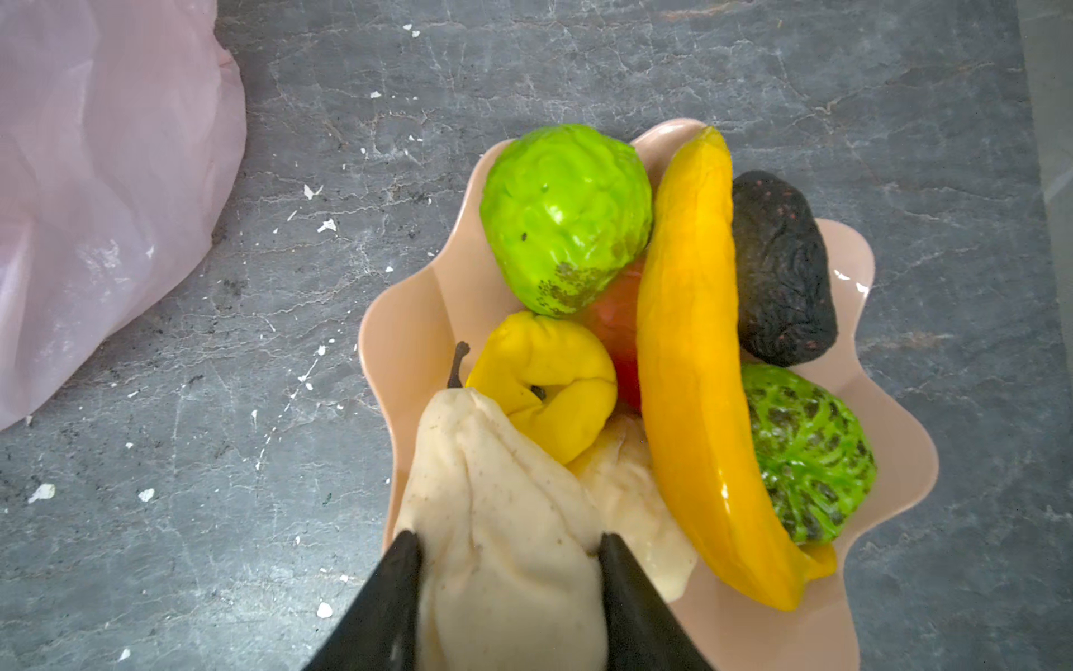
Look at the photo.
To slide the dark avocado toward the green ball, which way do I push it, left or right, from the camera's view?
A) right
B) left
B) left
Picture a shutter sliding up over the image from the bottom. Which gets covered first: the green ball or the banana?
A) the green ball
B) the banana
B) the banana
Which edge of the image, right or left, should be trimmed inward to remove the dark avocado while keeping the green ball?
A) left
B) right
B) right
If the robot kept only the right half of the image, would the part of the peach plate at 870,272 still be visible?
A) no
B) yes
B) yes
